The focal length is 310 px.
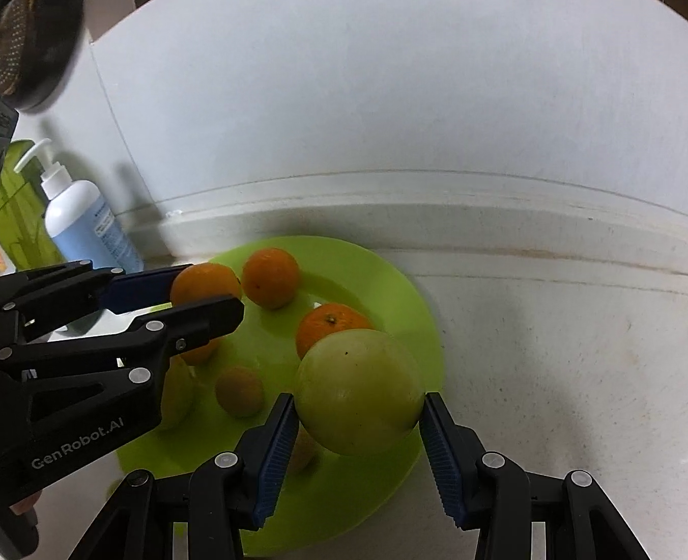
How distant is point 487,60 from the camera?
5.70 inches

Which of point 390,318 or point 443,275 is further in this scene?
point 443,275

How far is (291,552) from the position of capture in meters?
0.109

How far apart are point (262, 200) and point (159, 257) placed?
148mm

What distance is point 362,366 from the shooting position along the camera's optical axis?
10.0 cm

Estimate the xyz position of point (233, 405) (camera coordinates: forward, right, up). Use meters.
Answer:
(0.152, -0.060, -0.066)

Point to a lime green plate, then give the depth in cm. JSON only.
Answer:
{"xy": [405, 301], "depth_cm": 18.6}

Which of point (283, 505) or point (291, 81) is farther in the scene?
point (291, 81)

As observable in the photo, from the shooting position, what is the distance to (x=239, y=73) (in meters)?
0.175

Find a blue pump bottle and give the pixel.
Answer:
[85, 225]

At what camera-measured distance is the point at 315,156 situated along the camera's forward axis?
22.0 centimetres

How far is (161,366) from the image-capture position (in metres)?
0.086

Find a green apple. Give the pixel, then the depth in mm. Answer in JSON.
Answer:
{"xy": [360, 391], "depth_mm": 96}

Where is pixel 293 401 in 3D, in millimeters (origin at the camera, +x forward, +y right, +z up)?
(110, -19, -45)

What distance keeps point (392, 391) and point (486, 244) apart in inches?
6.97

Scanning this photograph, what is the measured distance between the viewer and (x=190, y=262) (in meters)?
0.290

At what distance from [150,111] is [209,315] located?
0.202 meters

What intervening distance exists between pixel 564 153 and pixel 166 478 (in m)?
0.279

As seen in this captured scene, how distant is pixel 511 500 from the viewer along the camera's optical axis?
52 mm

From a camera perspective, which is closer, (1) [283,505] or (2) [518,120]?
(1) [283,505]
